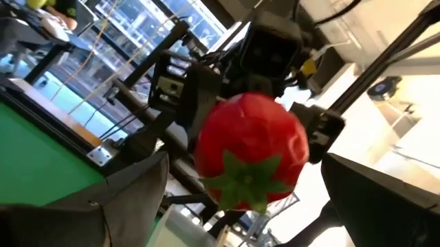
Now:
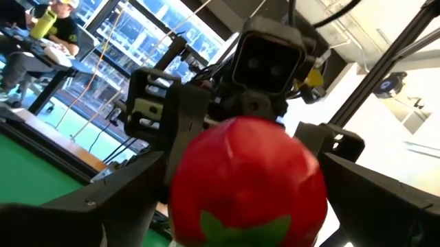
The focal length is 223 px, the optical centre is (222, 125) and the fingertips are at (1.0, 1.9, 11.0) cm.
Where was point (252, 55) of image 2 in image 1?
[258, 45]
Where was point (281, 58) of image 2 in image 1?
[281, 49]
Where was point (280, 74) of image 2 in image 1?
[280, 61]
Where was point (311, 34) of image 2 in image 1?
[309, 29]
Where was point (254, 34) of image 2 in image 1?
[261, 28]
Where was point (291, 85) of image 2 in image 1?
[289, 72]
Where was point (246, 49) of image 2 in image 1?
[253, 40]
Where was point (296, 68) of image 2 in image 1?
[294, 57]
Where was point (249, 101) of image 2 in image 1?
[254, 83]
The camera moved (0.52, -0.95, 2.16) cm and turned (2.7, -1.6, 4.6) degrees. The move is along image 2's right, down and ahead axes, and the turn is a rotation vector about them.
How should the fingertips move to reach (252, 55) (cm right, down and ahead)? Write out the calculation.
Same point in image 1: (258, 45)
Lens distortion: small
Corrected for the turn = (258, 45) rotated by (-2.7, 1.6, -4.6) degrees = (258, 54)
Disparity in x = 258 - 252 = 6 px, too small to triangulate
Estimated depth ≈ 16.6 cm
Right of the camera = (x - centre x) · depth / focal length = (252 - 222) · 16.6 / 223 = 2.2 cm
Down from the camera = (y - centre y) · depth / focal length = (55 - 125) · 16.6 / 223 = -5.2 cm
Offset = (right, down, depth) - fingertips = (2.2, -5.2, 16.6) - (1.0, 1.9, 11.0) = (1.2, -7.1, 5.6) cm
Between the fingers? no
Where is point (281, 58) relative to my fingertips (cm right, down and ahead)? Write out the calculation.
Same point in image 1: (281, 49)
Lens distortion: small
Corrected for the turn = (281, 49) rotated by (-2.7, 1.6, -4.6) degrees = (281, 55)
Disparity in y = 55 - 58 = -3 px, too small to triangulate
Estimated depth ≈ 16.4 cm
Right of the camera = (x - centre x) · depth / focal length = (281 - 222) · 16.4 / 223 = 4.3 cm
Down from the camera = (y - centre y) · depth / focal length = (58 - 125) · 16.4 / 223 = -4.9 cm
Offset = (right, down, depth) - fingertips = (4.3, -4.9, 16.4) - (1.0, 1.9, 11.0) = (3.3, -6.8, 5.4) cm
Between the fingers? no
